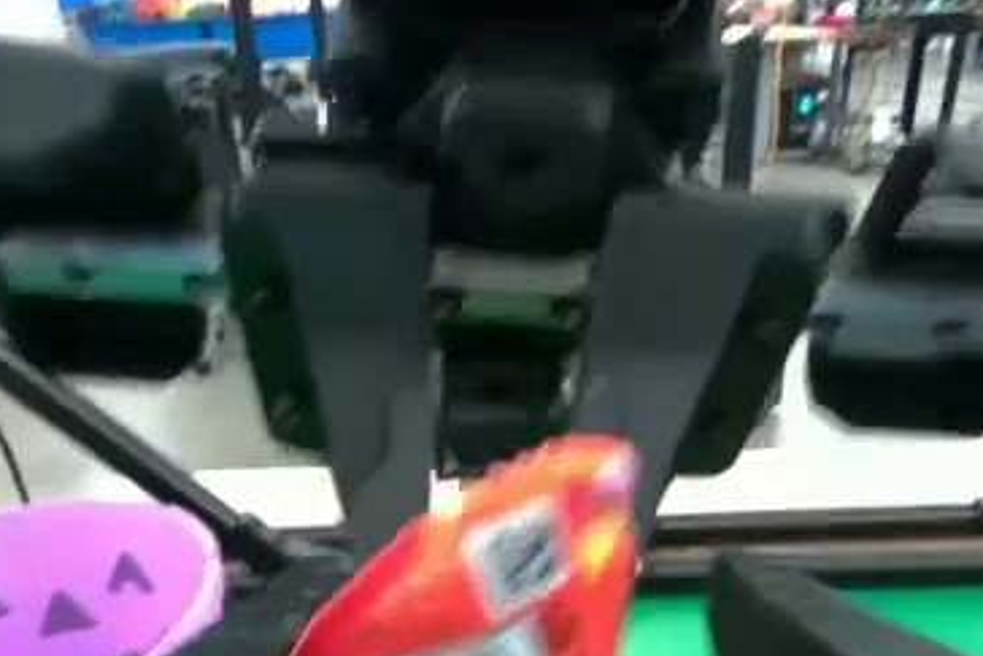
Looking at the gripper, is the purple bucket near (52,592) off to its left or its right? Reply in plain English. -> Easy: left.
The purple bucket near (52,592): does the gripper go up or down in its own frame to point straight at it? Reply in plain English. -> Move down.
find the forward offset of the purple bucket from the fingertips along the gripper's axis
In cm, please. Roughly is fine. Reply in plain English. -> 29 cm forward.
